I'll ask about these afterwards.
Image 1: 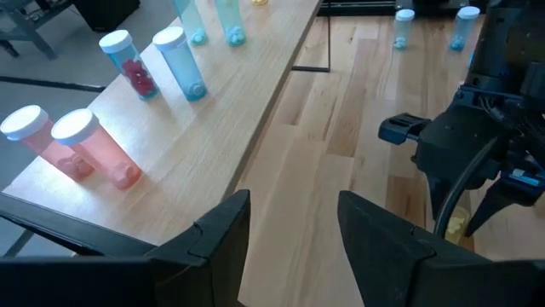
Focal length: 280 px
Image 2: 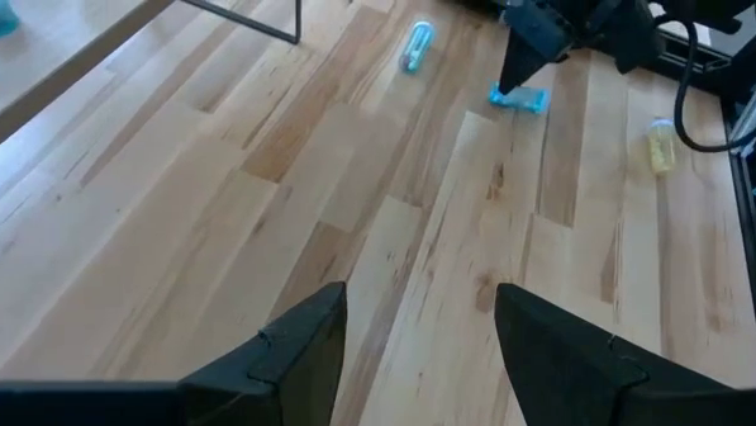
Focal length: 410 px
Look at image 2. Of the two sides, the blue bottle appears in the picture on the left.
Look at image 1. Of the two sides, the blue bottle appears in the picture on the left.
